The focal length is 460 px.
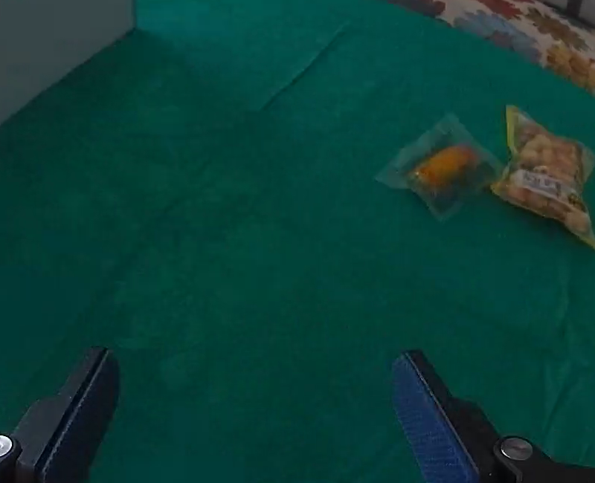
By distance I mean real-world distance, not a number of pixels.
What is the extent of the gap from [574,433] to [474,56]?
0.387 metres

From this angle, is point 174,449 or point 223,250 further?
point 223,250

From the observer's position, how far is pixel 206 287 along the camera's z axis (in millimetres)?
221

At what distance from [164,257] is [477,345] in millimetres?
168

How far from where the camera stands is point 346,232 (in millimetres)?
256

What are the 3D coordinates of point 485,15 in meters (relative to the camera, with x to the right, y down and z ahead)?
(0.367, -0.424, 0.745)

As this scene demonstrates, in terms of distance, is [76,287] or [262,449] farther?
[76,287]

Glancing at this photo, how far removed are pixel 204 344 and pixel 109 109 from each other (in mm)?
190

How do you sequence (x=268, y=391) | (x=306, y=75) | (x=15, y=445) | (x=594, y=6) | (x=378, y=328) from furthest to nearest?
(x=594, y=6), (x=306, y=75), (x=378, y=328), (x=268, y=391), (x=15, y=445)

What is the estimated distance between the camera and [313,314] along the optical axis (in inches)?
8.68

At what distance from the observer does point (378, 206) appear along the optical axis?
27.3cm

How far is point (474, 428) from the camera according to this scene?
82 millimetres

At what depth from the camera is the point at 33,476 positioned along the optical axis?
6.0cm

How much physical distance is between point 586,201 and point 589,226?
0.051 metres

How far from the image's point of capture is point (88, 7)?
0.308m

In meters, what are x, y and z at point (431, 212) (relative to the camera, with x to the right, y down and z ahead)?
(0.084, -0.018, 0.278)

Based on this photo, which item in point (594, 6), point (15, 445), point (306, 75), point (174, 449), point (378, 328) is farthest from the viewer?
point (594, 6)

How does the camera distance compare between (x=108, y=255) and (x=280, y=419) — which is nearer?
(x=280, y=419)

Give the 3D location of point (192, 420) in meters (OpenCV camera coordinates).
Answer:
(-0.043, 0.076, 0.179)

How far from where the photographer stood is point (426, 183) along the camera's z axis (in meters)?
0.277

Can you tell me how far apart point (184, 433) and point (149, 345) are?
0.044 meters

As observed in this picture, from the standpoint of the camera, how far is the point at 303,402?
0.192 metres

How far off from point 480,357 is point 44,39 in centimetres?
35.5
